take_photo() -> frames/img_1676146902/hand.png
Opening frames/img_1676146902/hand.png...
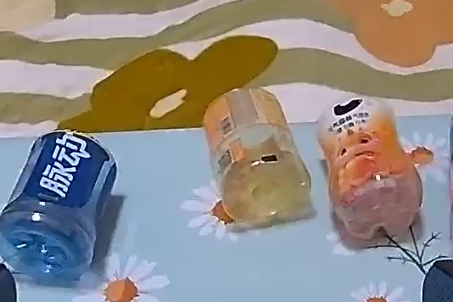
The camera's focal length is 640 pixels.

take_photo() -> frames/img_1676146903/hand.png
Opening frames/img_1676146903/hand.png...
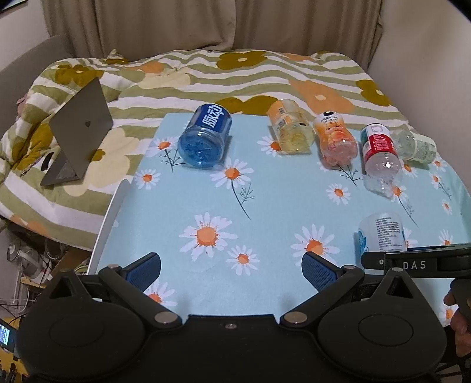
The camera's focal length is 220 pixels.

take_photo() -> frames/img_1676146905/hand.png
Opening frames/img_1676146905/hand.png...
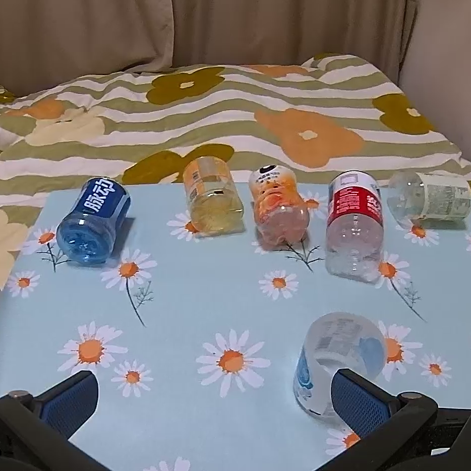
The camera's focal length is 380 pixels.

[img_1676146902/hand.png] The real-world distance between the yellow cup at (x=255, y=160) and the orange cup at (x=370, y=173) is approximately 72 millimeters.
